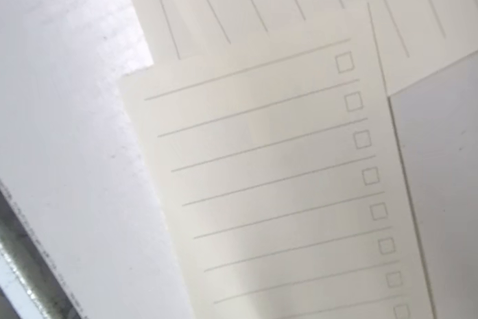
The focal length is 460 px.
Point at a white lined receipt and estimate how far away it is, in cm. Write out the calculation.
Position in the image: (261, 123)
Edge pixels: (195, 312), (417, 240)
Span in the image = sqrt((417 - 195)**2 + (312 - 240)**2) = 233 px
True span ~ 7.1 cm
Distance = focal length * true span / span in the image = 460 * 7.1 / 233 = 14.0 cm
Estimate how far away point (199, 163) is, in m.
0.132
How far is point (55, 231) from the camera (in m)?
0.141
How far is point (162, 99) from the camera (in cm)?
12.8
